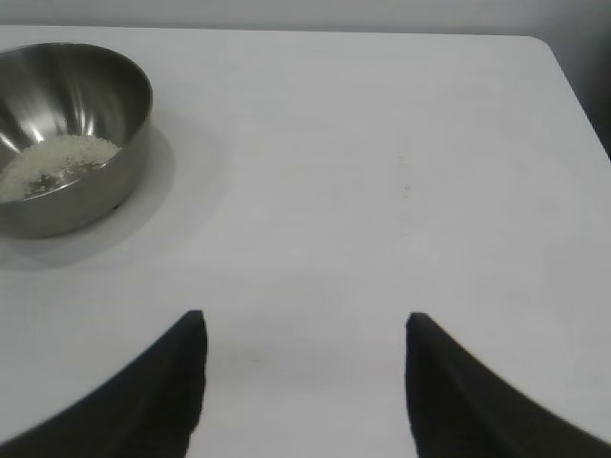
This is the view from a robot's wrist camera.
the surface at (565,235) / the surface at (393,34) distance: 0.368 m.
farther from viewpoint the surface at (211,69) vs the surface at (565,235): The surface at (211,69).
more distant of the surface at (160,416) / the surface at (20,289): The surface at (20,289).
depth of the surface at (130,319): 0.387 m.
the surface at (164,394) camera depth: 0.088 m.
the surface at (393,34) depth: 0.665 m.
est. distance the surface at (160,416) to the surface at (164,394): 0.004 m.
